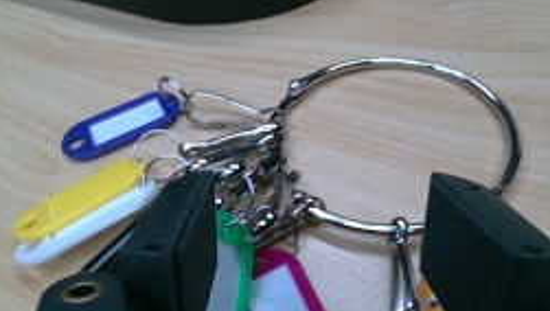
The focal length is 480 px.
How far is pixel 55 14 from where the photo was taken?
0.255 metres

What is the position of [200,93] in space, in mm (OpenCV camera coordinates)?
(-28, -23, 184)

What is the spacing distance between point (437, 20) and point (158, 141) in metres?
0.133

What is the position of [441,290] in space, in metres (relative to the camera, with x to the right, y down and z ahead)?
(0.032, 0.026, 0.090)

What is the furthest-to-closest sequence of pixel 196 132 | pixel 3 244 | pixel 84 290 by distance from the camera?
pixel 196 132, pixel 3 244, pixel 84 290

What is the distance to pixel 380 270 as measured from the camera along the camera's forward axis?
5.36 inches

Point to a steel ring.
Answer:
(480, 90)

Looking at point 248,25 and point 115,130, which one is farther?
point 248,25

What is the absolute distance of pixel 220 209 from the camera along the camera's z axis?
13.6 centimetres

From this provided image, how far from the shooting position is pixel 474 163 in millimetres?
159

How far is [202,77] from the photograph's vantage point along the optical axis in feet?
0.676

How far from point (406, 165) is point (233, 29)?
4.37 inches

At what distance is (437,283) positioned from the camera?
0.300 feet

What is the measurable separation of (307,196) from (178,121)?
6.8 cm

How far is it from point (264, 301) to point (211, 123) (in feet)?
0.255

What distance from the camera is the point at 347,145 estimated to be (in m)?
0.170

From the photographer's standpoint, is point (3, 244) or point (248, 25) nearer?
point (3, 244)

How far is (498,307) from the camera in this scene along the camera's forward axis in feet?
0.234
